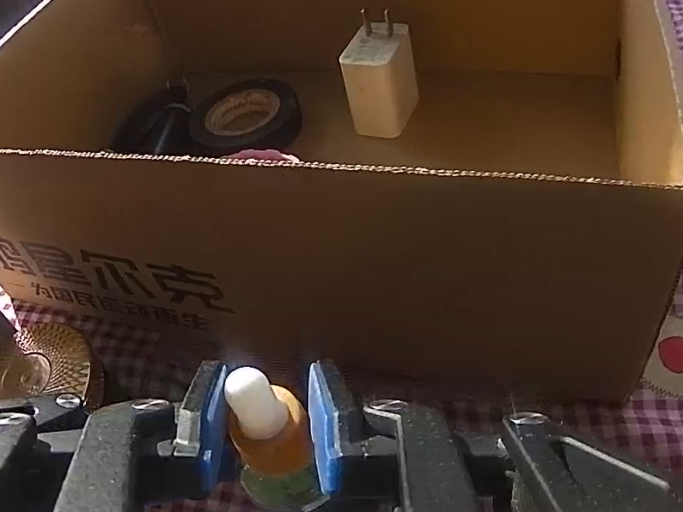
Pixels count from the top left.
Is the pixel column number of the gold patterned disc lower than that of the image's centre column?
Yes.

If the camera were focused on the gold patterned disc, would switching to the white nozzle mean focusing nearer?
Yes.

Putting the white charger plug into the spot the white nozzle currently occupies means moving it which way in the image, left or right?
Left.

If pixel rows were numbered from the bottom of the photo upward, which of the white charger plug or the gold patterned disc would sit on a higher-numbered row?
The white charger plug.

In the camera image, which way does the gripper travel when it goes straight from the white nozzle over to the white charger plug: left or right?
Right.

